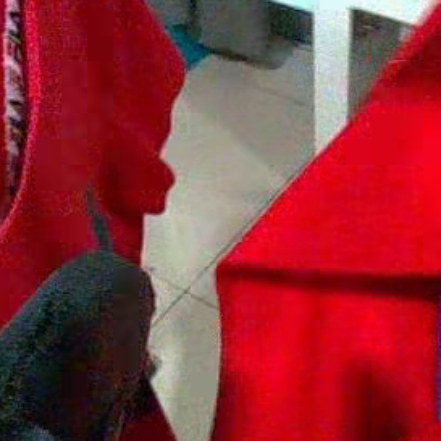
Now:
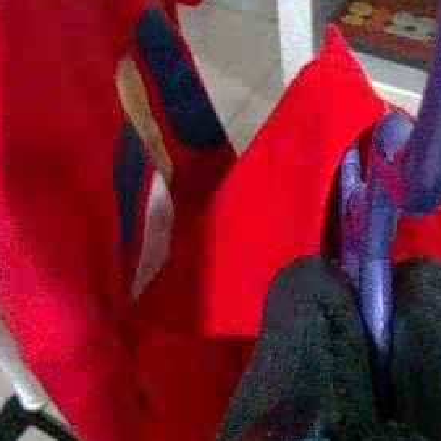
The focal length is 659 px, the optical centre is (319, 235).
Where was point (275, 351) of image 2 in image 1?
on the gripper
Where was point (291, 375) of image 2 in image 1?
on the gripper
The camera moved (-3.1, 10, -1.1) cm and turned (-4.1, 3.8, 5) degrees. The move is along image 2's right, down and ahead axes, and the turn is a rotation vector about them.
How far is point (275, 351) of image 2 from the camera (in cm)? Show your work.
Same point in image 1: it moves with the camera, so can't triangulate
Estimated depth: about 7.0 cm
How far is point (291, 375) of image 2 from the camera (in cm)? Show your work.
Same point in image 1: it moves with the camera, so can't triangulate
Estimated depth: about 6.6 cm
